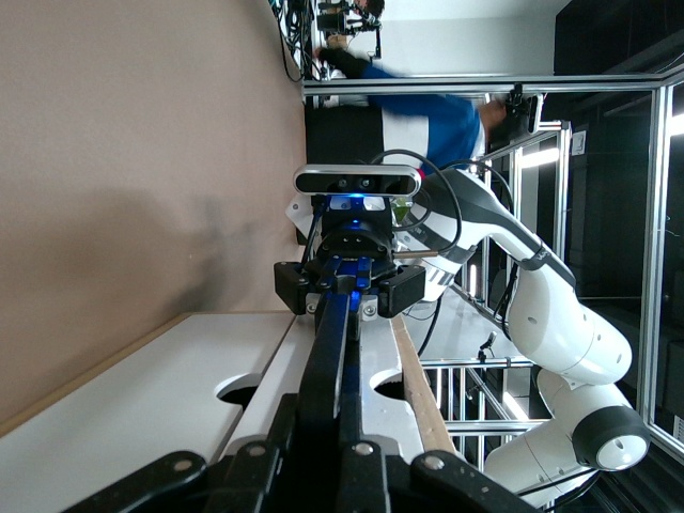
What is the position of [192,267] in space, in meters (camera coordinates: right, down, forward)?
(-0.158, 0.007, 0.428)

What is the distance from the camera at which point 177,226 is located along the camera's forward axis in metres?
0.395

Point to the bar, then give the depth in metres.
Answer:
[325, 354], 0.167 metres

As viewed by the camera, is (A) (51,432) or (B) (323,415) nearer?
(B) (323,415)

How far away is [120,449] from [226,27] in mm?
550

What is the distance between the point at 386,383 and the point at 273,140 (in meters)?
0.719

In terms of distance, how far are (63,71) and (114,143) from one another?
5.8 centimetres

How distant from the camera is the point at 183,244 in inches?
16.06

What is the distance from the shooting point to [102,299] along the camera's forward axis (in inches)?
10.82

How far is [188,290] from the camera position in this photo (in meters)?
0.418

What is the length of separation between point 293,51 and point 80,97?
0.995 m

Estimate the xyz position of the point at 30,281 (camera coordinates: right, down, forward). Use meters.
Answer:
(-0.165, 0.011, 0.215)

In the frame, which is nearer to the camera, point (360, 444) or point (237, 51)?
point (360, 444)

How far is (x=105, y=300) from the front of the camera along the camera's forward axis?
279 millimetres

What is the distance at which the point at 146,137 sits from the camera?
1.111 feet

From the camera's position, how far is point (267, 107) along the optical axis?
31.98 inches

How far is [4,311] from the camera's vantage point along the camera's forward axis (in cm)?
19.9

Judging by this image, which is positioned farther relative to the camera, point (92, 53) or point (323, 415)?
point (92, 53)
